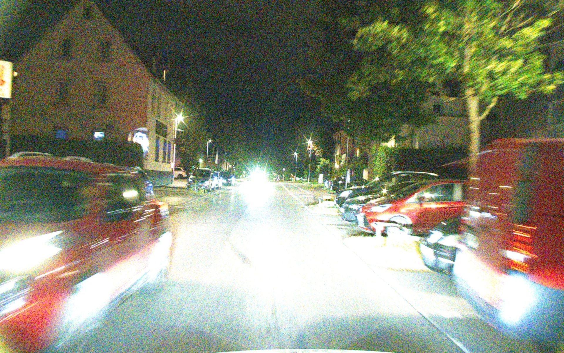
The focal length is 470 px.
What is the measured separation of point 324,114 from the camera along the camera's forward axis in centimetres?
2113

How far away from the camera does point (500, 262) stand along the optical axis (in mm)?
3988

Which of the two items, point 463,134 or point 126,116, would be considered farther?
point 463,134

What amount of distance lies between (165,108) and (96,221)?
3595cm

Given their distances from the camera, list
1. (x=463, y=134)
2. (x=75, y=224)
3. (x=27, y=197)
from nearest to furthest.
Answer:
(x=75, y=224)
(x=27, y=197)
(x=463, y=134)

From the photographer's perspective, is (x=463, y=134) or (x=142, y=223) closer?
(x=142, y=223)

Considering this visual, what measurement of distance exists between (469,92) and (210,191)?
27008 millimetres

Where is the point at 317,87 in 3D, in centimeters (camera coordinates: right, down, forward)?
(142, -378, 2185)

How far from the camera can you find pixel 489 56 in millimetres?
9817

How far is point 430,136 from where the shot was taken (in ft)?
121

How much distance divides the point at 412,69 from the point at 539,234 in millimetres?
6910

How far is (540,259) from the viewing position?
11.7ft

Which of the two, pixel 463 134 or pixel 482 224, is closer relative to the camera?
pixel 482 224

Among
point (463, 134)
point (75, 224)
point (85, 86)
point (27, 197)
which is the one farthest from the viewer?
point (463, 134)

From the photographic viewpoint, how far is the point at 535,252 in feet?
11.7

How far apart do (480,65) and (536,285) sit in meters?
6.30

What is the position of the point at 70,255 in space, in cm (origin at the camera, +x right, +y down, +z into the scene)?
(-159, 57, 349)

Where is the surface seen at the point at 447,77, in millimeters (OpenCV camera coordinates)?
(3546, -2019, 10466)

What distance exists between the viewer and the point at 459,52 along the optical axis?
33.3ft

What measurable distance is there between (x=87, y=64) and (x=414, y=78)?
28.6 m

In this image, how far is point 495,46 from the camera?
31.0 ft

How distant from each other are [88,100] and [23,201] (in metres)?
30.3

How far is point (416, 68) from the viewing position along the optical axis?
9546 millimetres
